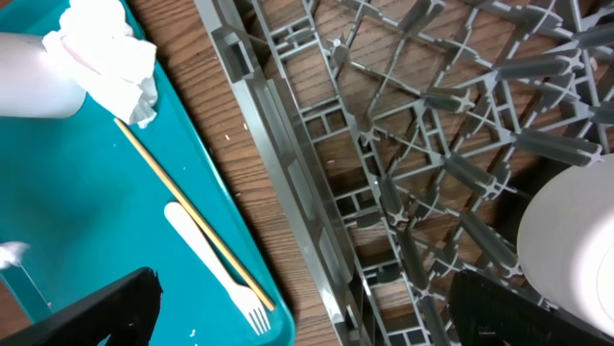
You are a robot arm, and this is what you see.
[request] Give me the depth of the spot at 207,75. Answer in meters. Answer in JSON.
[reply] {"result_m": 0.277}
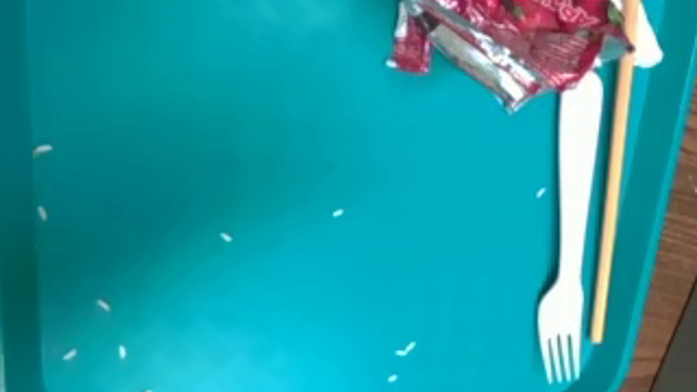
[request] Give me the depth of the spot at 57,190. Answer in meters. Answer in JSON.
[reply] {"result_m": 0.289}
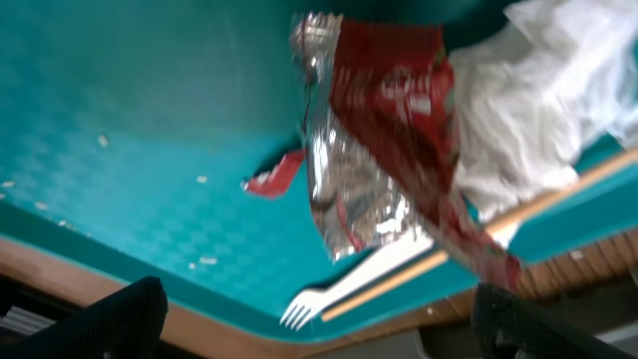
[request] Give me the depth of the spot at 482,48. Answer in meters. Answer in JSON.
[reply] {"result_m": 0.098}
